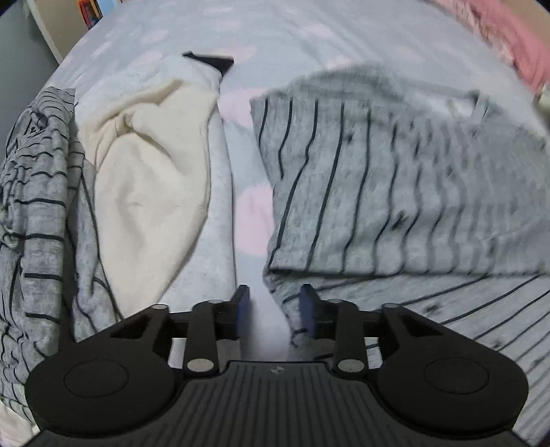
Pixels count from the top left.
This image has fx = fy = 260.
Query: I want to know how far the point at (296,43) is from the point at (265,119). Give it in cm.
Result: 23.4
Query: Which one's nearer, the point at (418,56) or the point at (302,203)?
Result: point at (302,203)
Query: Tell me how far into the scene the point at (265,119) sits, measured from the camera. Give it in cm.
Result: 23.7
